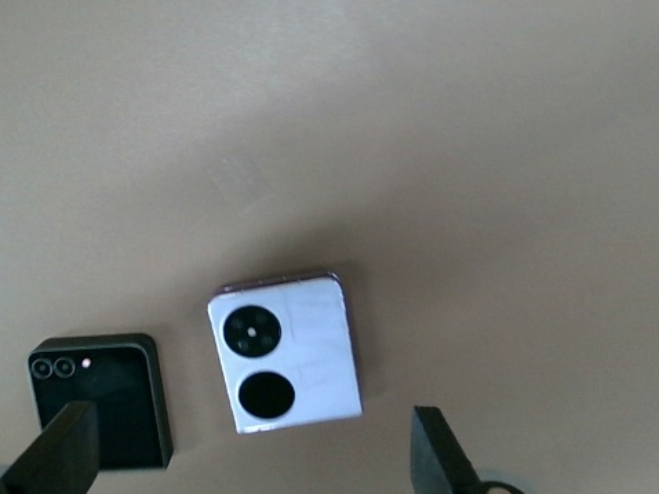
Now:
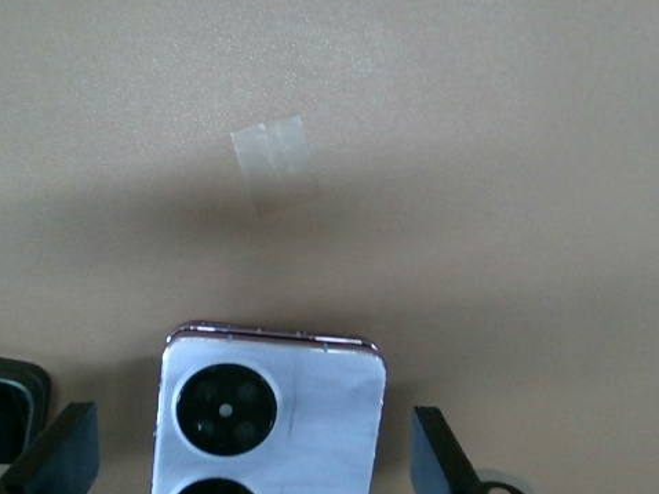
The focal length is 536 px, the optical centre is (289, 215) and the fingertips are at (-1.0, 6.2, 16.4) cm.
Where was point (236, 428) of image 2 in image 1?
[261, 340]
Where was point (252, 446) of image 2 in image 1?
[273, 348]
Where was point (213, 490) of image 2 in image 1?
[260, 378]
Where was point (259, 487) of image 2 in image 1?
[285, 371]
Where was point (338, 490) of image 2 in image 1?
[333, 363]
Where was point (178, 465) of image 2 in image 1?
[235, 369]
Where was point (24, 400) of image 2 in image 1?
[142, 353]
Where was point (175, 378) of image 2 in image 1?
[218, 321]
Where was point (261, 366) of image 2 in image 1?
[263, 303]
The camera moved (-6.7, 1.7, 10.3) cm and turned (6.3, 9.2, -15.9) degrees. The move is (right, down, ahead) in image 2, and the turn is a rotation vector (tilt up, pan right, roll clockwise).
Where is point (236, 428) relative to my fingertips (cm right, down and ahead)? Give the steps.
Match in image 1: (261, 340)
Lens distortion: small
With the camera's turn undone = (261, 340) rotated by (-6.3, -9.2, 15.9) degrees = (128, 382)
Shift in x = 128 - 236 = -108 px
Pixels from centre = 128 - 289 = -161 px
Depth = (focal length * move right - pixels from centre * move ahead) / shift = (536 * (-6.7) - (-161) * 10.3) / (-108) = (-3591.2 - (-1658.3)) / (-108) = -1932.9 / (-108) = 17.9 cm
Right of the camera = (x - centre x) * depth / focal length = (236 - 289) * 17.9 / 536 = -1.8 cm
Down from the camera = (y - centre y) * depth / focal length = (428 - 215) * 17.9 / 536 = 7.1 cm
From the fingertips = (right, down, depth) - fingertips = (-1.8, 7.1, 17.9) - (-1.0, 6.2, 16.4) = (-0.8, 0.9, 1.5) cm
Between the fingers? maybe
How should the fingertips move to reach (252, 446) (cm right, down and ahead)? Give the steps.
Match in image 1: (273, 348)
Lens distortion: small
With the camera's turn undone = (273, 348) rotated by (-6.3, -9.2, 15.9) degrees = (138, 393)
Shift in x = 138 - 252 = -114 px
Pixels from centre = 138 - 289 = -151 px
Depth = (focal length * move right - pixels from centre * move ahead) / shift = (536 * (-6.7) - (-151) * 10.3) / (-114) = (-3591.2 - (-1555.3)) / (-114) = -2035.9 / (-114) = 17.9 cm
Right of the camera = (x - centre x) * depth / focal length = (252 - 289) * 17.9 / 536 = -1.2 cm
Down from the camera = (y - centre y) * depth / focal length = (446 - 215) * 17.9 / 536 = 7.7 cm
From the fingertips = (right, down, depth) - fingertips = (-1.2, 7.7, 17.9) - (-1.0, 6.2, 16.4) = (-0.2, 1.5, 1.5) cm
Between the fingers? maybe
